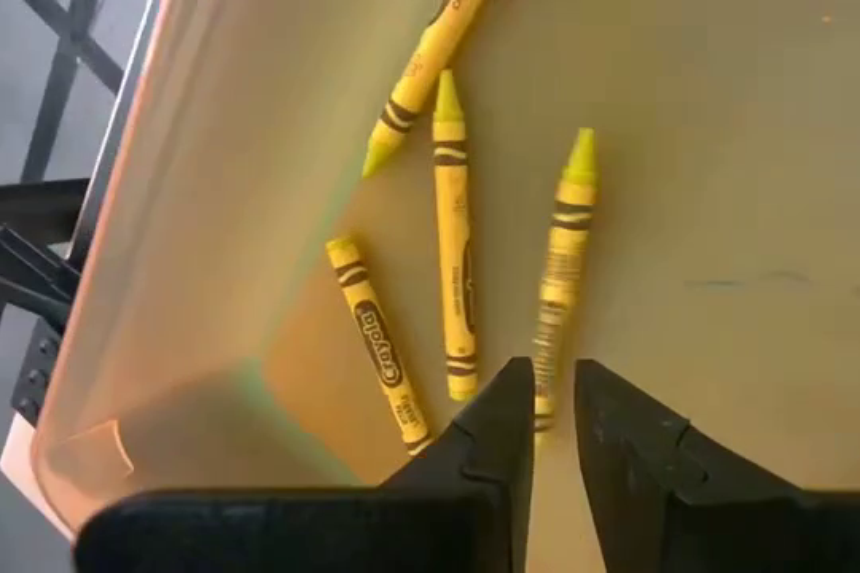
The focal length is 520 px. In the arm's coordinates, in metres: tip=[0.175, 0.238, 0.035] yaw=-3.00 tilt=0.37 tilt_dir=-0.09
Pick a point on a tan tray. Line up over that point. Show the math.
Tan tray: pixel (758, 190)
Where the gripper would land: (592, 327)
Gap right in the picture ≈ 0.037 m
Gap up in the picture ≈ 0.038 m
Picture right, in the arm's axes = (cos(yaw), sin(yaw)) = (cos(-3.00), sin(-3.00)) = (-0.990, -0.141)
Picture up, in the arm's axes = (-sin(yaw), cos(yaw)) = (0.141, -0.990)
Move = gap right * picture right + gap up * picture up = 0.037 * (-0.990, -0.141) + 0.038 * (0.141, -0.990) = (-0.031, -0.043) m
Goal = tip + move = (0.175, 0.238) + (-0.031, -0.043) = (0.144, 0.195) m
Length of the move = sqrt((-0.031)^2 + (-0.043)^2) = 0.053 m
Lined up to begin with (within 0.02 m)? 0.053 >= 0.02, so no
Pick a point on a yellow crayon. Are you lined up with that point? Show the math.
Yellow crayon: pixel (562, 261)
Where the gripper would land: (592, 327)
Gap right in the picture ≈ -0.008 m
Gap up in the picture ≈ 0.018 m
Picture right, in the arm's axes = (cos(yaw), sin(yaw)) = (cos(-3.00), sin(-3.00)) = (-0.990, -0.141)
Picture up, in the arm's axes = (-sin(yaw), cos(yaw)) = (0.141, -0.990)
Move = gap right * picture right + gap up * picture up = -0.008 * (-0.990, -0.141) + 0.018 * (0.141, -0.990) = (0.010, -0.017) m
Goal = tip + move = (0.175, 0.238) + (0.010, -0.017) = (0.185, 0.221) m
Length of the move = sqrt(0.010^2 + (-0.017)^2) = 0.01972 m
Lined up (within 0.02 m)? 0.01972 < 0.02, so yes
